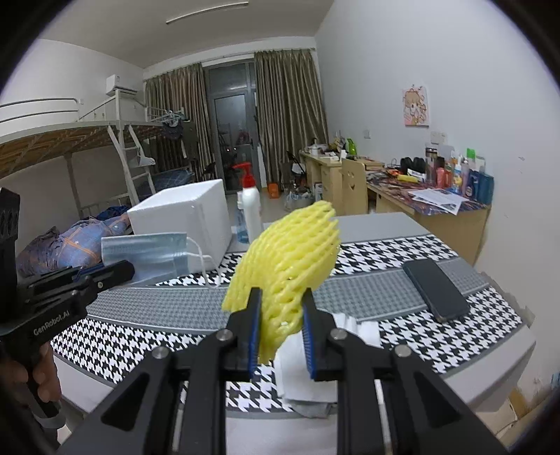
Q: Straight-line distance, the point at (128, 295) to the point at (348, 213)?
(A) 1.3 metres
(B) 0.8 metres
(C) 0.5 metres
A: (A)
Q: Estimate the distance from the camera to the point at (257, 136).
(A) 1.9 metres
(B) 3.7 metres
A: (B)
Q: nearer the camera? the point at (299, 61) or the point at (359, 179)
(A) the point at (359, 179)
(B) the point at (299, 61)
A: (A)
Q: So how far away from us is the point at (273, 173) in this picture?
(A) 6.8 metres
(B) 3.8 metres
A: (B)
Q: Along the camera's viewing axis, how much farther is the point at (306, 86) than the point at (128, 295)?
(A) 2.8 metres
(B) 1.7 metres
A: (A)
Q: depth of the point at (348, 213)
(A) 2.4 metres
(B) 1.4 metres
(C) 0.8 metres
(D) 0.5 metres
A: (B)
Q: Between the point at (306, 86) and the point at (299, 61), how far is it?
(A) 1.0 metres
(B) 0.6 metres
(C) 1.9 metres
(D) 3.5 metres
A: (B)
